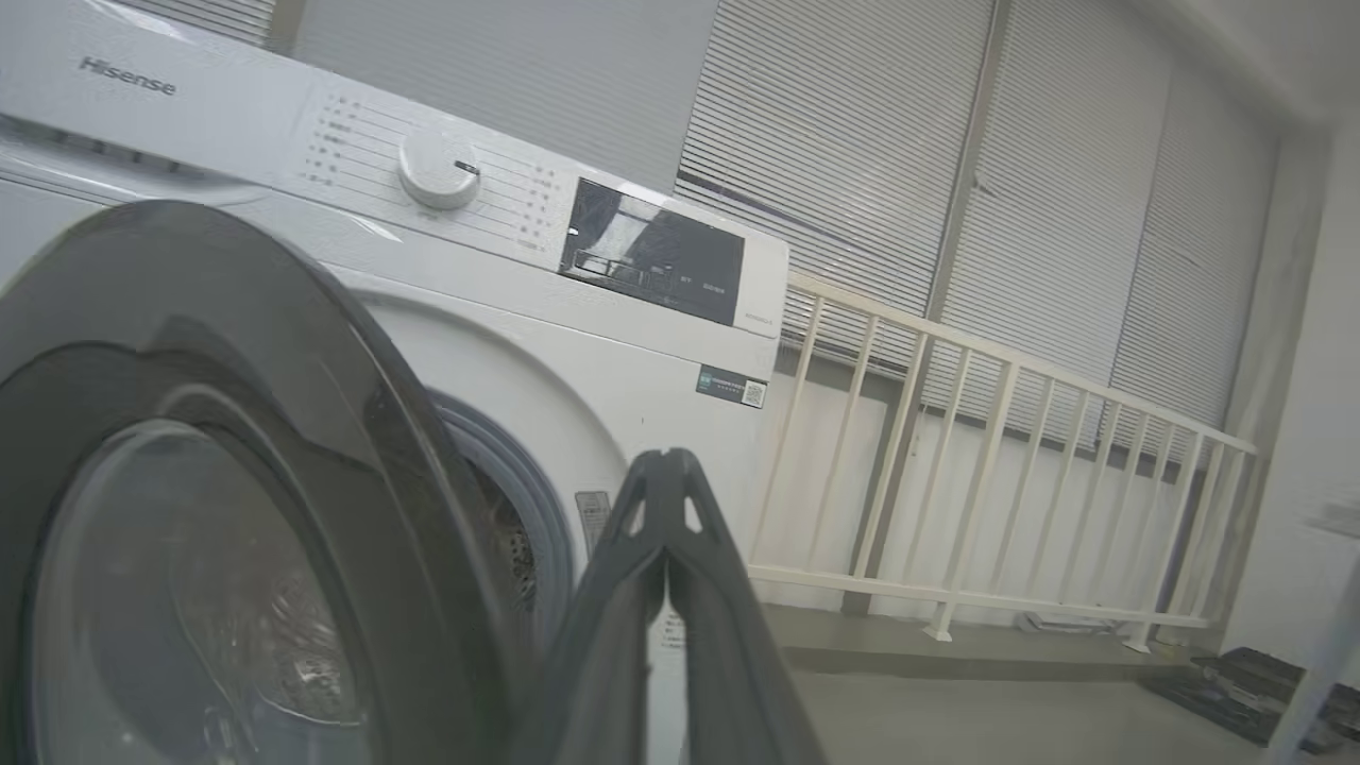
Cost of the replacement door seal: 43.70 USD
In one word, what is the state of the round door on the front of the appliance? Open
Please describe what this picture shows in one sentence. A dark gripper is positioned in front of a white front-loading washing machine, with a white railing and blind-covered windows in the background.
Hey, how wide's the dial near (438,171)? About 52 mm
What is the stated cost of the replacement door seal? 43.70 USD
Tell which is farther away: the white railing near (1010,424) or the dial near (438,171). The white railing
